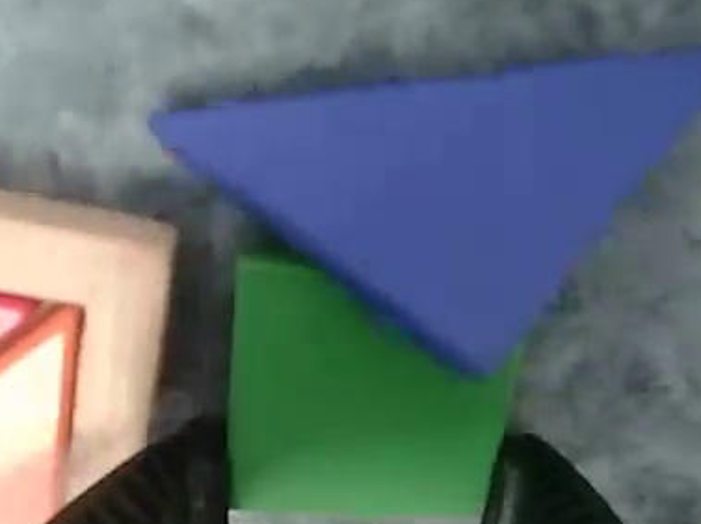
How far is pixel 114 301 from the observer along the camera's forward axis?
0.10m

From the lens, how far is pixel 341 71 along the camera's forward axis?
0.333ft

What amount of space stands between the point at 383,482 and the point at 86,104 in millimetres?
62

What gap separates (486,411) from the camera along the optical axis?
0.11 m

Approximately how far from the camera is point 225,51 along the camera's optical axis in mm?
100

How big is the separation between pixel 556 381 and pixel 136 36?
71mm

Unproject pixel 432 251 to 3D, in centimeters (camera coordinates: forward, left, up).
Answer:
(9.7, -0.9, 0.1)

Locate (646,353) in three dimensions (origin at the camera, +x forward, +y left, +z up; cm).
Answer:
(11.5, -3.9, -1.2)

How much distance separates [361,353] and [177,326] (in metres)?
0.03

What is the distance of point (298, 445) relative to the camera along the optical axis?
0.11 metres

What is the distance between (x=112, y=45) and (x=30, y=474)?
0.06 metres

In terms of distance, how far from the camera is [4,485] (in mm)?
112

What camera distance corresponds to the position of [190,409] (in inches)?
4.69

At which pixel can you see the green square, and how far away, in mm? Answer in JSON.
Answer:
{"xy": [354, 407], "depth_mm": 107}

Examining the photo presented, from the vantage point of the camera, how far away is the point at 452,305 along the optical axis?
0.10 meters
